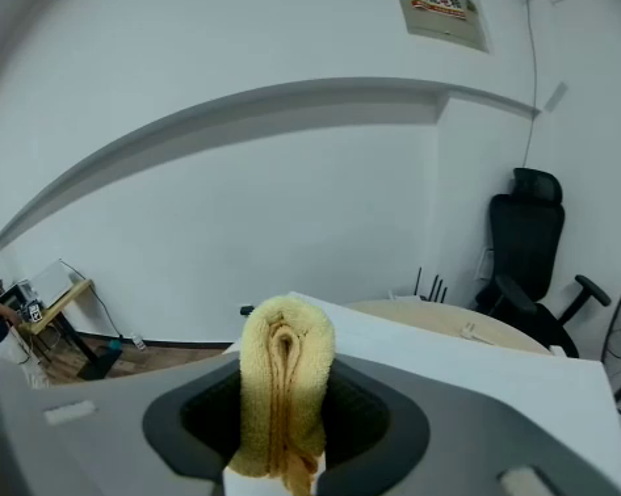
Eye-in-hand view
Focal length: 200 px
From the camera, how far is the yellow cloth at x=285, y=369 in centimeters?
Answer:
7.8 centimeters.
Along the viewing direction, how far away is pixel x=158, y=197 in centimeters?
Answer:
88.4 centimeters.
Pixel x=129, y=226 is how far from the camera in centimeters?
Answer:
93.0 centimeters.
